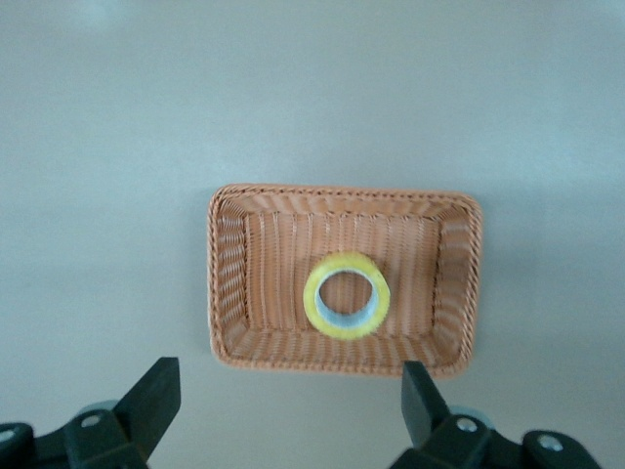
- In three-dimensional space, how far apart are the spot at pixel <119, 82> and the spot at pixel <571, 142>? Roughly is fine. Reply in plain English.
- Best guess: 628 millimetres.
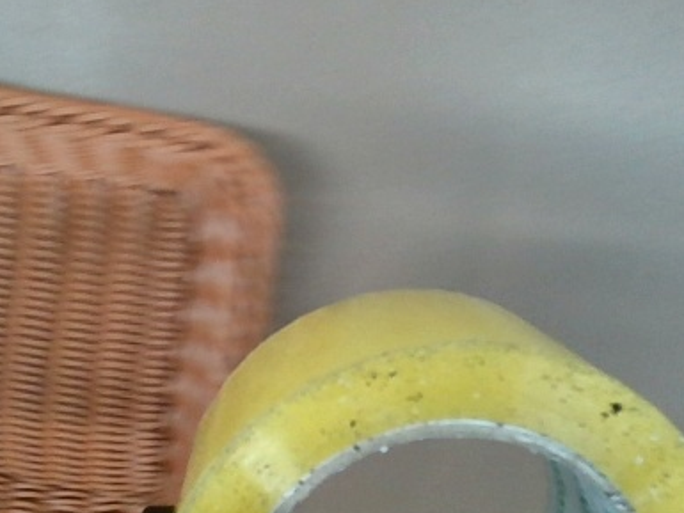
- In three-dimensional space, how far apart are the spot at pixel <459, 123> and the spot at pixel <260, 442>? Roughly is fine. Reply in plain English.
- Best guess: 255 millimetres.
